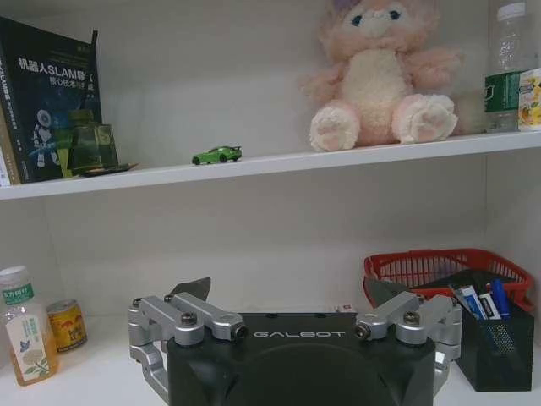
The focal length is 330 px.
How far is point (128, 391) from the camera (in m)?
0.541
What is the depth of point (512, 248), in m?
0.582
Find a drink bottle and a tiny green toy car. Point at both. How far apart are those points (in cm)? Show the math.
Drink bottle: pixel (25, 334), depth ~ 56.1 cm
Tiny green toy car: pixel (217, 154), depth ~ 50.6 cm
Difference in the image plane ~ 45.0 cm
Depth difference = 56.1 - 50.6 = 5.5 cm
Distance = sqrt(difference in the image plane**2 + depth difference**2) = sqrt(45.0**2 + 5.5**2) = 45.3 cm
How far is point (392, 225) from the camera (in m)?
0.689
